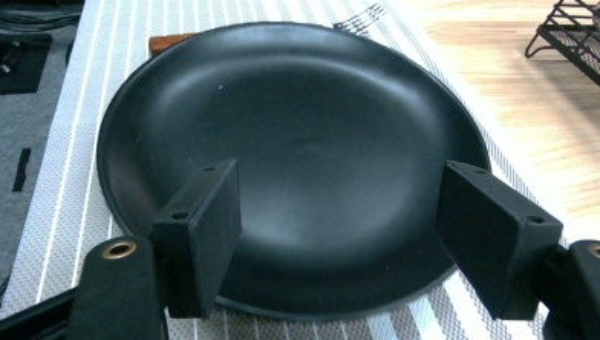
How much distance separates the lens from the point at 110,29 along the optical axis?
0.892 feet

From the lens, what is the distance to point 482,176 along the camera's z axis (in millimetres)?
89

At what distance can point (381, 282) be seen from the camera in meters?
0.149

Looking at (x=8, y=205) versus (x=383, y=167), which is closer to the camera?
(x=383, y=167)

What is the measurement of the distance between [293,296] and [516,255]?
9.2 centimetres

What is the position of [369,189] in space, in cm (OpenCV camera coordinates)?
(4.1, 1.1, 19.3)

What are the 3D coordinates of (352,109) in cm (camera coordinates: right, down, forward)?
(3.7, -4.2, 22.9)

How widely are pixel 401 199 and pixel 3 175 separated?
1045 mm

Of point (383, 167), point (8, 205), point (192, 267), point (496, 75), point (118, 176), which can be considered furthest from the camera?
point (8, 205)

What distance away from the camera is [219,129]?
20.9cm

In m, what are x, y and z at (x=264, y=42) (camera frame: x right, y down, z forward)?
(-0.026, -0.092, 0.241)

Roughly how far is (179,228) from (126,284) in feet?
0.047

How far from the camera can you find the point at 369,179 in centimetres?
19.7

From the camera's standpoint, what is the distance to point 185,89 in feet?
0.711

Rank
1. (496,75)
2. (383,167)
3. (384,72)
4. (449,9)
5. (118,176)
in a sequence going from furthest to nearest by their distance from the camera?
(449,9) → (496,75) → (384,72) → (383,167) → (118,176)

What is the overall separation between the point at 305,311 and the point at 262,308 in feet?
0.056

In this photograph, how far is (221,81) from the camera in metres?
0.228

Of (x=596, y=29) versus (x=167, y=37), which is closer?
(x=167, y=37)

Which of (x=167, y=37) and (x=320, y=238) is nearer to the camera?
(x=320, y=238)

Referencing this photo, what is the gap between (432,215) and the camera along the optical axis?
17.9 cm

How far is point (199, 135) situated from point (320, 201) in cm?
8.4

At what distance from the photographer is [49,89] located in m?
1.043

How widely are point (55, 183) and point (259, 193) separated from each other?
11.1cm
